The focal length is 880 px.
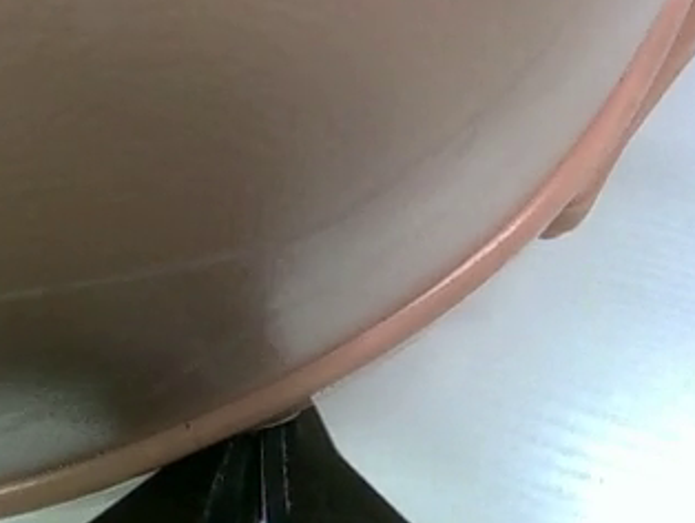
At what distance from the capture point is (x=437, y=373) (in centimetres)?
21.6

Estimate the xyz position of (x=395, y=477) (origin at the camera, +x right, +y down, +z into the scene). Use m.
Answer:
(0.011, 0.052, 0.209)

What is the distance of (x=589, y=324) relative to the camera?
0.216 m

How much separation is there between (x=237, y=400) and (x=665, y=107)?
0.161 metres

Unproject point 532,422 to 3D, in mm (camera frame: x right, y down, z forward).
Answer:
(44, 38, 210)

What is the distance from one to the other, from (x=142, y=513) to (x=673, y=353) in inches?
6.23

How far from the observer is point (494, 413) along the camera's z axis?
21.2 cm

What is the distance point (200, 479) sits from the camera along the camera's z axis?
0.325 feet

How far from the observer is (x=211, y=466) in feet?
0.340

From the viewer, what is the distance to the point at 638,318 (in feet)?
0.708

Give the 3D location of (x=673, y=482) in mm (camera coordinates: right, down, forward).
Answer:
(75, 51, 204)

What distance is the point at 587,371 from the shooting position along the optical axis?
0.213 meters

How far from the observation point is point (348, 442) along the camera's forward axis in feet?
0.696

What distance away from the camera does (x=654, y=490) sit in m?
0.203

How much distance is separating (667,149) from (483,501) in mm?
100
